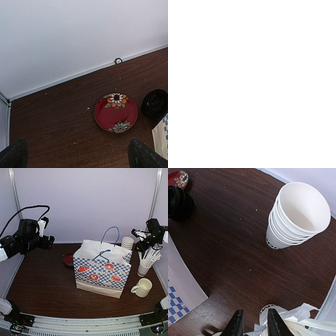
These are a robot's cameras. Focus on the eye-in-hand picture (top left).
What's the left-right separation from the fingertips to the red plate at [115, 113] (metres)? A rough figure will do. right 0.13
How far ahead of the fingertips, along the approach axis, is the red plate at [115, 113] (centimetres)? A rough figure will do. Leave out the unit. 28
